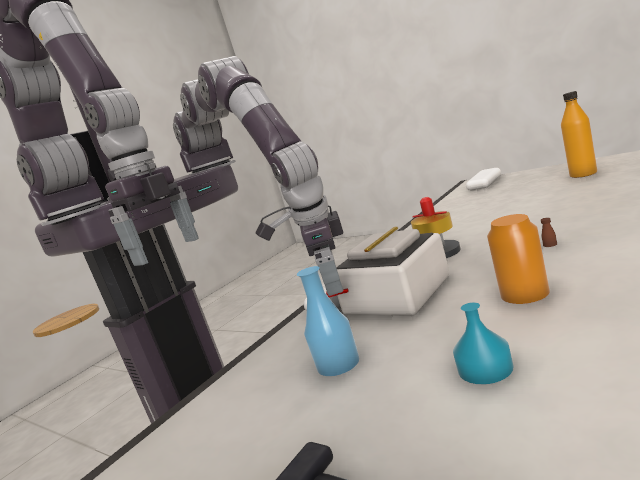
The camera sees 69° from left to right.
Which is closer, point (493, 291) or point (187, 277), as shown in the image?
point (493, 291)

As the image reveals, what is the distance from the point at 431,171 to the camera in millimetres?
4215

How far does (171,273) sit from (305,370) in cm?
68.2

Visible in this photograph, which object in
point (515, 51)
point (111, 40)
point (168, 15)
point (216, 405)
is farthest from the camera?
point (168, 15)

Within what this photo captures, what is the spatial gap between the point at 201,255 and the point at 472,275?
3.850 meters

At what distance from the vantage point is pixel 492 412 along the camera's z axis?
523 mm

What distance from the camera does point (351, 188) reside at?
188.28 inches

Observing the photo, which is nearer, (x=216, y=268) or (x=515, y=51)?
(x=515, y=51)

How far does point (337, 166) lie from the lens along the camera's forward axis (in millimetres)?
4782

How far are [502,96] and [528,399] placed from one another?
3.595 meters

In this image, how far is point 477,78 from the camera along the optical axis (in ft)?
12.154

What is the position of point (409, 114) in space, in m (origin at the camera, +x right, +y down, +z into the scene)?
(0.800, -1.122, 4.137)

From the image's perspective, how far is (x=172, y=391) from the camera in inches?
49.39

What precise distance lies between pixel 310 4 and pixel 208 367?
12.823 ft

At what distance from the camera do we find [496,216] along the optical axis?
4.005ft

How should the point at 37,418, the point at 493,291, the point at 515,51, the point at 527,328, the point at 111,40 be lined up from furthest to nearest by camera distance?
the point at 111,40 > the point at 515,51 > the point at 37,418 > the point at 493,291 > the point at 527,328

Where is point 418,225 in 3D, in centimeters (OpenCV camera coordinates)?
(22.1, -3.3, 103.7)

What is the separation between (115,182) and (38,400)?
3294 millimetres

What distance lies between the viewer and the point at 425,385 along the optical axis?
60.8 centimetres

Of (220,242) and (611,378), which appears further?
(220,242)

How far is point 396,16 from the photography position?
3.890 meters

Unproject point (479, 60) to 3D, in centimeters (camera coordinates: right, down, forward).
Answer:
(125.8, -141.6, 364.8)

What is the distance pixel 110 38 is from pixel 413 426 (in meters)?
4.351
